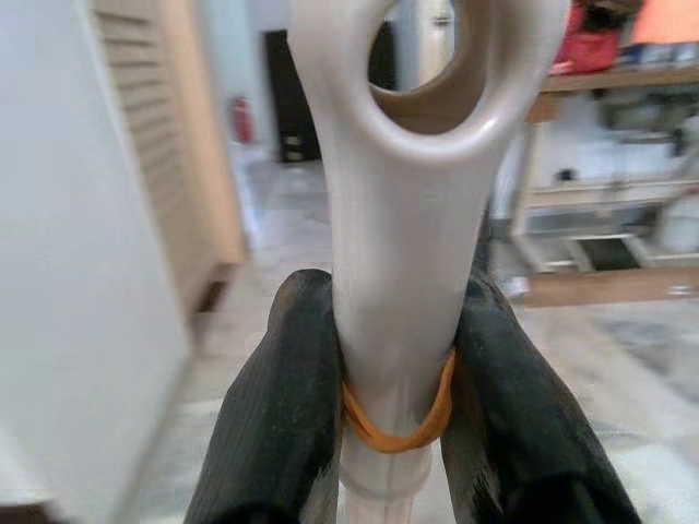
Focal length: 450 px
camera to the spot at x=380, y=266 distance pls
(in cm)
6.1
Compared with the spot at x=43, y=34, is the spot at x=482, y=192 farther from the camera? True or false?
False
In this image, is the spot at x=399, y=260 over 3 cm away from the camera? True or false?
True
